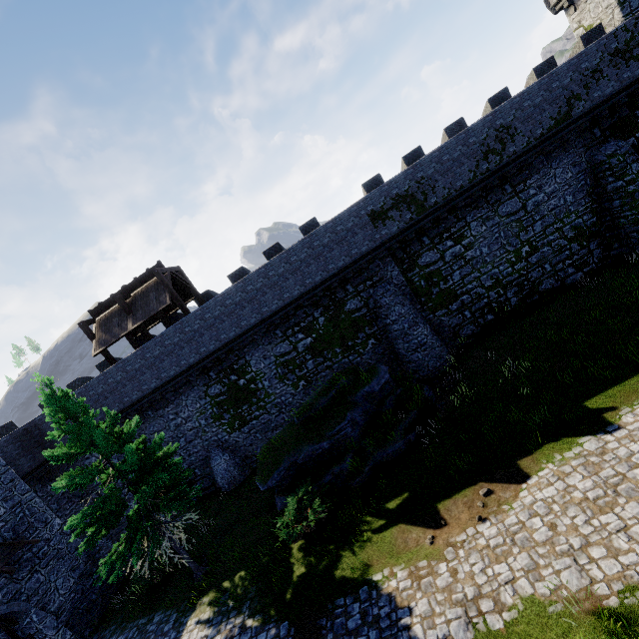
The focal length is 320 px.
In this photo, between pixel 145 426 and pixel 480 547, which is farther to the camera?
pixel 145 426

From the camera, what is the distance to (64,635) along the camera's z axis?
14.8 meters

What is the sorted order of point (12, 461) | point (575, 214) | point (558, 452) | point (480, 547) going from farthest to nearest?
point (12, 461) → point (575, 214) → point (558, 452) → point (480, 547)

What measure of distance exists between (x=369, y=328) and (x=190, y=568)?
1479 cm

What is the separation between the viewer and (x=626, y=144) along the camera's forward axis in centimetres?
1605

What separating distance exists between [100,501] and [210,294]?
13.8m

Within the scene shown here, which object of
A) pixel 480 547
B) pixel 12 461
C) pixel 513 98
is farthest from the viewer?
pixel 12 461

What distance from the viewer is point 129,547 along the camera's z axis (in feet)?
39.6

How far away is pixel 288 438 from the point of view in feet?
51.6

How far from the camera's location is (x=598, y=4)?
62.6ft

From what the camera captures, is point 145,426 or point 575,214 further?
point 145,426

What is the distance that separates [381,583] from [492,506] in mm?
3975

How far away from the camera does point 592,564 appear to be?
7.01m

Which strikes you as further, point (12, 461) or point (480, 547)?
point (12, 461)

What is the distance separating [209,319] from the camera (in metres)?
18.6

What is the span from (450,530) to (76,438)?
526 inches

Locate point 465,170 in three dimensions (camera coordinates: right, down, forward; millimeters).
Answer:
(7597, -7752, 16594)

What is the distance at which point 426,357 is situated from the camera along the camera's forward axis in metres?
17.5

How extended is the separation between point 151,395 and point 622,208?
1113 inches

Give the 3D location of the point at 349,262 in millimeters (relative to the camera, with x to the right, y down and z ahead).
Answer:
(1684, -3175, 17672)

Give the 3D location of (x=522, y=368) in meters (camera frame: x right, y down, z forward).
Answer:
(8.95, 2.18, 14.08)

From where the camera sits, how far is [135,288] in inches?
808

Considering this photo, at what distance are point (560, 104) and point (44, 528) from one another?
33.8 metres
